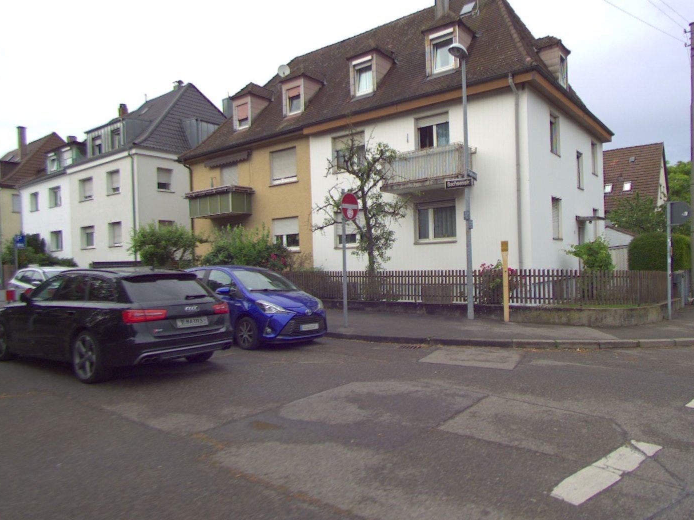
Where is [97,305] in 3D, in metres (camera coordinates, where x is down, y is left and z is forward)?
(0.56, 3.21, 6.56)

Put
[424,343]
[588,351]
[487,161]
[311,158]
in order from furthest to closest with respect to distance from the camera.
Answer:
[311,158]
[487,161]
[424,343]
[588,351]

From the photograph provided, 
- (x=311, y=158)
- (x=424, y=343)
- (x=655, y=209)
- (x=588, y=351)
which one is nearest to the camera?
(x=588, y=351)

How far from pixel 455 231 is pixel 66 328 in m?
12.5

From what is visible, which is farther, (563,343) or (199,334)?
(563,343)

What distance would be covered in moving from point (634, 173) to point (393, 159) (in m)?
33.4

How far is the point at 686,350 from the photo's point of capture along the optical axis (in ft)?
27.6

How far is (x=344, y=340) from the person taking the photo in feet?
32.5

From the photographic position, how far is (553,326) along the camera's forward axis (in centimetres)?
1026

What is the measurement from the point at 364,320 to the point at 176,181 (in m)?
22.7

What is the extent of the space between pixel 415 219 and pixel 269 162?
26.1 ft

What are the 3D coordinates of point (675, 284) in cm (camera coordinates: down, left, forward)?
(70, -984, 1438)

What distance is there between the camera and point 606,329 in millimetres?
9888

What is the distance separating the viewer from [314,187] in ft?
66.5

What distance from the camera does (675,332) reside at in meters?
9.53

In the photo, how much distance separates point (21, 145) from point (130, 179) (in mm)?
27221

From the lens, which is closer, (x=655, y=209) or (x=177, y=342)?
(x=177, y=342)

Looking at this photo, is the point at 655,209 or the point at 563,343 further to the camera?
the point at 655,209

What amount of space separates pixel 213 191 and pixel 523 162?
13.5 metres

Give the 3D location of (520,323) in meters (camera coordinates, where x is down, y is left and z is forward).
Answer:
(1.33, -3.77, 10.57)

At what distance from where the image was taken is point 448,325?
10.7 metres

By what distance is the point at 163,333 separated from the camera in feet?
21.1

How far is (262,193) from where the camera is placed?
22.3 m
